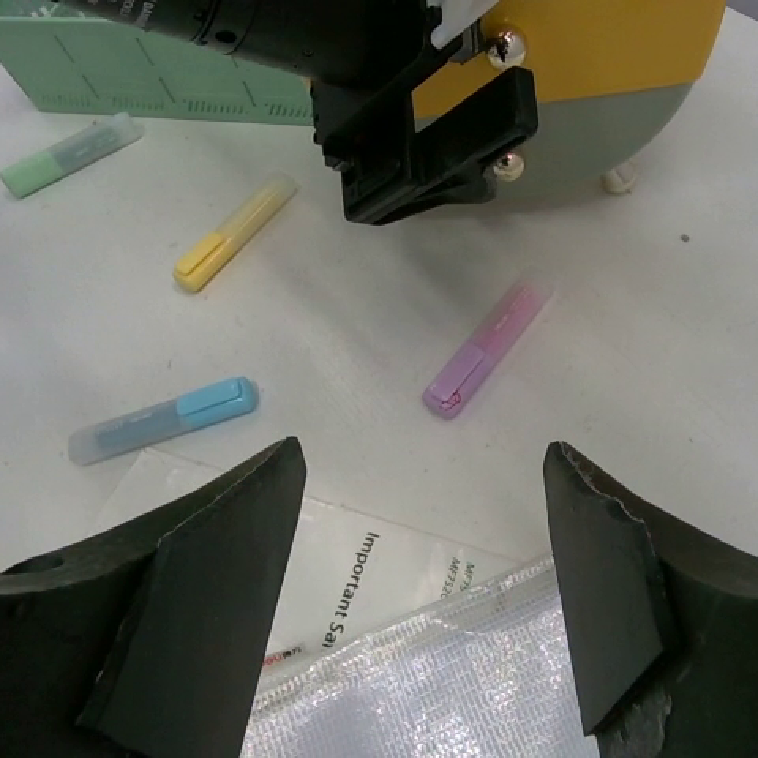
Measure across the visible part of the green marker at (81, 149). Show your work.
Real size ≈ 11.6 cm
Endpoints: (8, 186), (134, 123)
Size in pixels = √((134 − 8)² + (186 − 123)²) = 141 px
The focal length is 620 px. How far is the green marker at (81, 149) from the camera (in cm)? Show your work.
Depth = focal length × real size ÷ size in pixels = 620 × 11.6 ÷ 141 = 51.0 cm
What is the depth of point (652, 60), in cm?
33.5
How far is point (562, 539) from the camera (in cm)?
13.0
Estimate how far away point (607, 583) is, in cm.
9.6
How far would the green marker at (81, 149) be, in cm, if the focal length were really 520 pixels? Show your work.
Depth = focal length × real size ÷ size in pixels = 520 × 11.6 ÷ 141 = 42.8 cm
